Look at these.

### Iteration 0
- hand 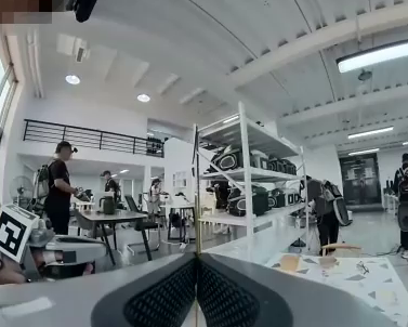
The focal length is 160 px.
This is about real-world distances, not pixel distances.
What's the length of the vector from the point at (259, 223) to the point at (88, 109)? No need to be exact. about 713 cm

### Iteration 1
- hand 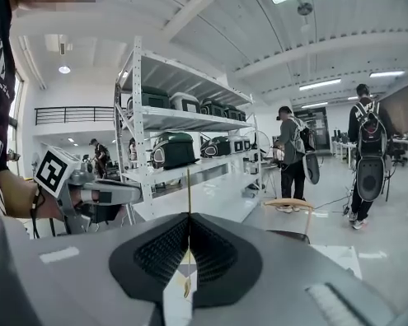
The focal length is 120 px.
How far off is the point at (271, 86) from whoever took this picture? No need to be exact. about 331 cm

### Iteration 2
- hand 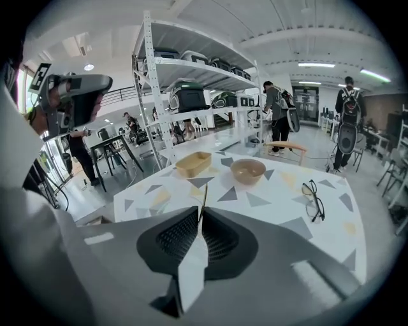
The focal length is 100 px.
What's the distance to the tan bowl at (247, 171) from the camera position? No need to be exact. about 33 cm
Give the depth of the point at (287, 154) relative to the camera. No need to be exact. about 176 cm
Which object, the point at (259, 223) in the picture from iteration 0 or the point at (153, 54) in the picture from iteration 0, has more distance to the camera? the point at (153, 54) in the picture from iteration 0
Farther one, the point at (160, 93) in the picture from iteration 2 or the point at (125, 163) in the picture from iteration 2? the point at (125, 163) in the picture from iteration 2
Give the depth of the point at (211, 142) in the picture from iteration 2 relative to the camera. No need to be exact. about 122 cm
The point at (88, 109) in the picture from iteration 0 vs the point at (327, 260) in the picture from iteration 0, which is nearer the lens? the point at (327, 260) in the picture from iteration 0
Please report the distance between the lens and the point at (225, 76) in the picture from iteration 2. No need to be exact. about 89 cm
